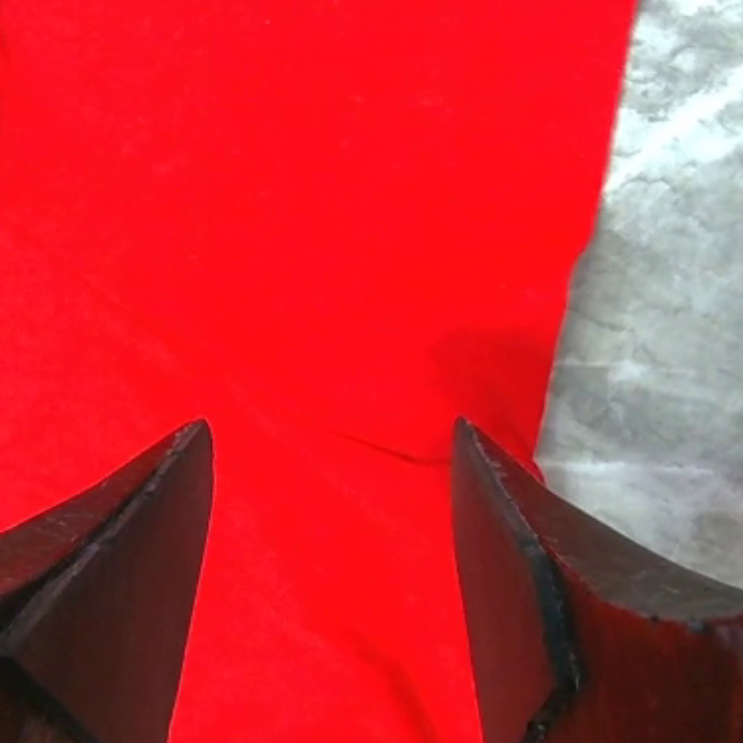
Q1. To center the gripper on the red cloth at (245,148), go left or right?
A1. Left.

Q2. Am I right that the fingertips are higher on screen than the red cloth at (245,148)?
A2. No.

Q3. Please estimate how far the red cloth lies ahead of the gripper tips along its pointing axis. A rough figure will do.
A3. 93 millimeters.

